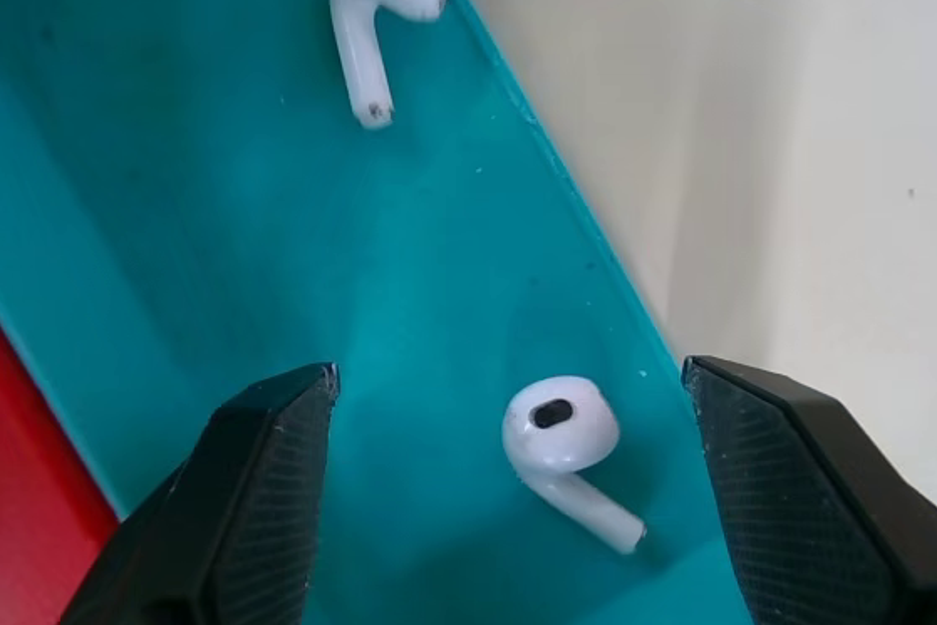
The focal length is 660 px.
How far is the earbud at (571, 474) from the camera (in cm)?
11.8
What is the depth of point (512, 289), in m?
0.128
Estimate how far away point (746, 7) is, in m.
0.127
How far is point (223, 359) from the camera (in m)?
0.124
